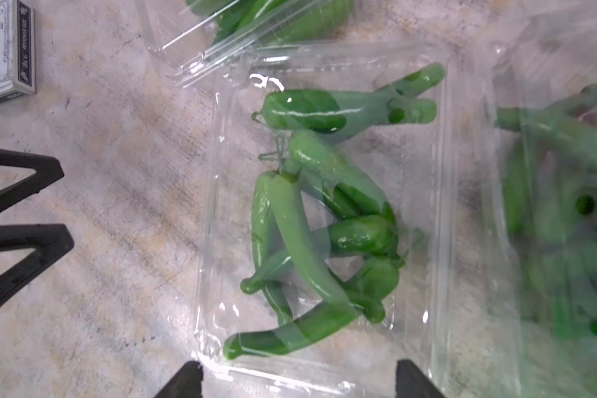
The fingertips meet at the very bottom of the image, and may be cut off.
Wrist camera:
Prompt: Along the gripper's own up/down axis, how far is the small box at pixel (3, 21) from the gripper's pointing line? (in cm)
Response: up 12.9

Prompt: Please estimate how far the small box at pixel (3, 21) lies ahead of the gripper tips along its pointing axis. (in cm) Number only.
Response: 25.3

Prompt: How far from the tips of my gripper is the container at pixel (347, 365)? (in cm) Number only.
Response: 11.5

Prompt: What left-right shift would put the TCP in line with the small box at pixel (3, 21)? (in cm)
Response: left 28.4

